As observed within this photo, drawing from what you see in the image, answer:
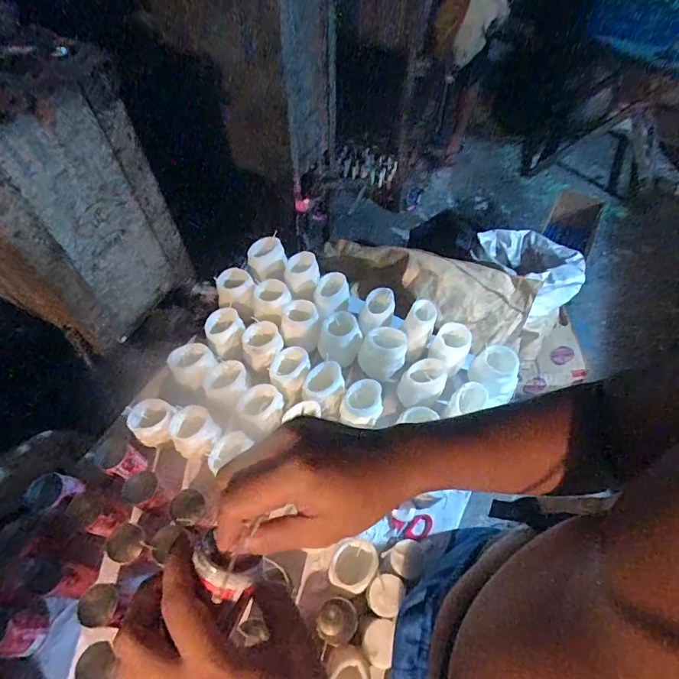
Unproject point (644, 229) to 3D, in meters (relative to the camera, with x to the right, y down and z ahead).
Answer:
(1.461, -0.526, 2.090)

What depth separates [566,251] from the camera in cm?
133.2

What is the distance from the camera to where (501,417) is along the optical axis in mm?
381

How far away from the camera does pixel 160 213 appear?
0.783 m

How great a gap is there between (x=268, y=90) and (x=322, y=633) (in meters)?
1.039

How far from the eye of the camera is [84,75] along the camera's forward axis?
562 millimetres

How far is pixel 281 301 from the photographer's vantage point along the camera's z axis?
833 mm

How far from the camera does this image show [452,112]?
5.087 feet

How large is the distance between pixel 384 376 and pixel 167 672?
24.76 inches

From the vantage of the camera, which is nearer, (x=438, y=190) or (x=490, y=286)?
(x=490, y=286)

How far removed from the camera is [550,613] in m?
0.300

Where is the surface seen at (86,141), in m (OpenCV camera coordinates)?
(-0.352, -0.275, 0.605)

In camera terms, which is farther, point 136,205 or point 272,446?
point 136,205

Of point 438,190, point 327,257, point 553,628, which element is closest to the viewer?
point 553,628

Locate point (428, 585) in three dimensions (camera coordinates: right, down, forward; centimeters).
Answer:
(10.5, 29.0, 51.4)

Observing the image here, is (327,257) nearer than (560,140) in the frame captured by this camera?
Yes

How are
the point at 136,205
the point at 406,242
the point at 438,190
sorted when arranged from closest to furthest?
the point at 136,205, the point at 406,242, the point at 438,190

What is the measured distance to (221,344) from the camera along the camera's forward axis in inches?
31.70

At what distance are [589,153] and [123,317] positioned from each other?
256.4 centimetres

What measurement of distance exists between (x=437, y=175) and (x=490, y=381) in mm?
1577

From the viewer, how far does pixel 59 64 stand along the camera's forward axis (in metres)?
0.536

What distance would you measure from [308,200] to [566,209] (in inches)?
44.93

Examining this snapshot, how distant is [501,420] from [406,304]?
2.468 feet
